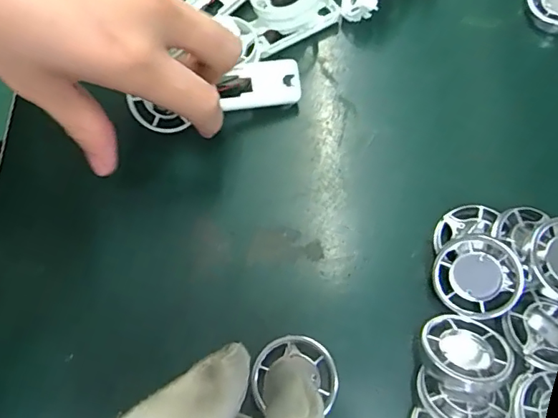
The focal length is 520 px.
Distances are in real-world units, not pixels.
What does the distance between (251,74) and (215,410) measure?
0.614 feet

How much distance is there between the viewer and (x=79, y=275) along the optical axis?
275mm

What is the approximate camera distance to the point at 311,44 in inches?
12.83

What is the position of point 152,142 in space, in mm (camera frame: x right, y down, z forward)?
(-70, -37, 289)

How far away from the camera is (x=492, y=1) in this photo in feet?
1.063

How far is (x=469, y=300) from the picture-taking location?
9.69 inches

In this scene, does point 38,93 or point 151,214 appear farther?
point 151,214

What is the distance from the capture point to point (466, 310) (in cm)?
24.5

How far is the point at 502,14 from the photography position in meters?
0.320

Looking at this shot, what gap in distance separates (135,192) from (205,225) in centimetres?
4.3

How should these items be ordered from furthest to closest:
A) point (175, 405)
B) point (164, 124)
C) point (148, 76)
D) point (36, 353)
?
point (164, 124), point (36, 353), point (148, 76), point (175, 405)

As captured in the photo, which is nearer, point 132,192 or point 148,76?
point 148,76

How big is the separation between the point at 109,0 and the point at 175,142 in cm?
10.4

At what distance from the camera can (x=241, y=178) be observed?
293 mm

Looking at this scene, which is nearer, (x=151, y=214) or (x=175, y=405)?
(x=175, y=405)

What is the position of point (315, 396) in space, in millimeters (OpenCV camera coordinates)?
(12, 61, 170)

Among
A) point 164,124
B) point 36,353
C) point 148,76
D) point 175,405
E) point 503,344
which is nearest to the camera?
point 175,405

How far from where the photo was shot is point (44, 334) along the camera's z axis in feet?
0.863

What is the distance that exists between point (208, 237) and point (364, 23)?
0.163 m

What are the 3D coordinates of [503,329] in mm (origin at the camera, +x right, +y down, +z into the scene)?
(102, 55, 237)

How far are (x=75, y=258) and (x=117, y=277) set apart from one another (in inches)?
0.95

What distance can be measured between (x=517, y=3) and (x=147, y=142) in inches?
9.41

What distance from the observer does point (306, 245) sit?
0.271m
